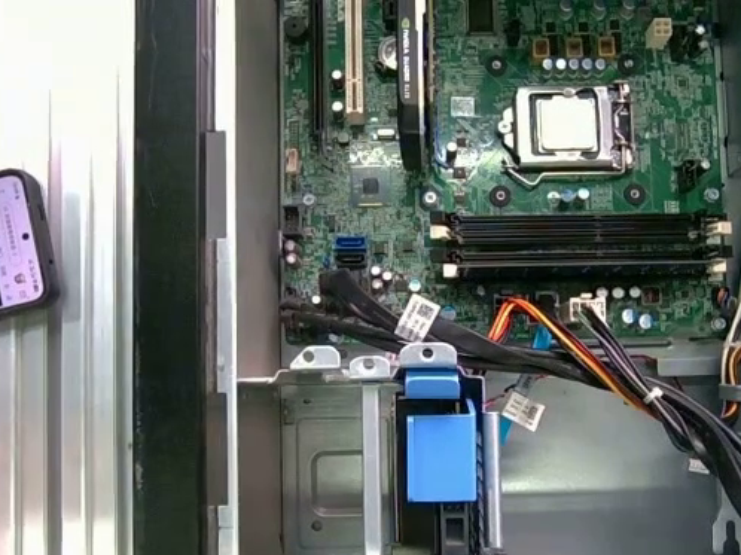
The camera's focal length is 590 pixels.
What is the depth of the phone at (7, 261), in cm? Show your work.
Real size ≈ 7.9 cm
Edges: (7, 170), (7, 311)
Apparent size = 311 - 170 = 141 px
Distance from the camera = focal length × real size / apparent size = 590 × 7.9 / 141 = 33.1 cm
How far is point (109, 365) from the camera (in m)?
0.332
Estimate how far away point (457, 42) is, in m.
0.328
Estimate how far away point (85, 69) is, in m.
0.340
